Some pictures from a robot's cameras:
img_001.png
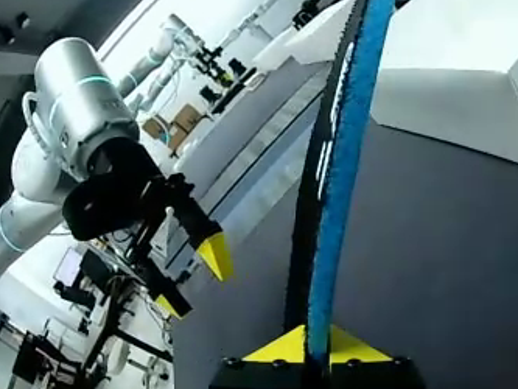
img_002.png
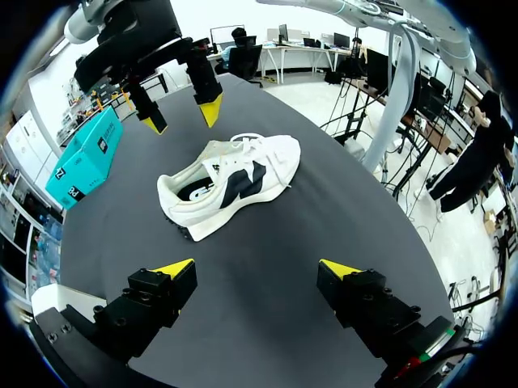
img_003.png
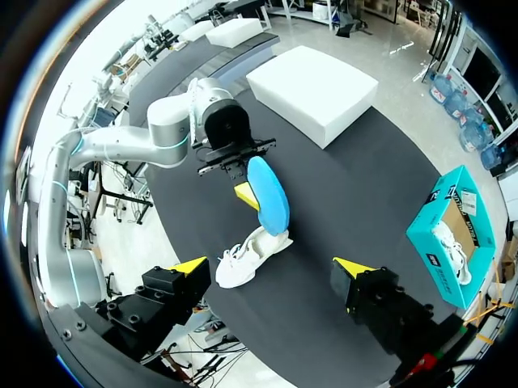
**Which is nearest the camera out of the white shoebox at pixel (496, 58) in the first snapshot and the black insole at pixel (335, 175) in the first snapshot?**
the black insole

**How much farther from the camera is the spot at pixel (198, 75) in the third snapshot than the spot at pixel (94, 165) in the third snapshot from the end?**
51.1 cm

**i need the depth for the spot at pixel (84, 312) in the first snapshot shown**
roughly 463.7 cm

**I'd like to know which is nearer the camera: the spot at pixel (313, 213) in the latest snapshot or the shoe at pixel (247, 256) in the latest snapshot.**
the shoe at pixel (247, 256) in the latest snapshot

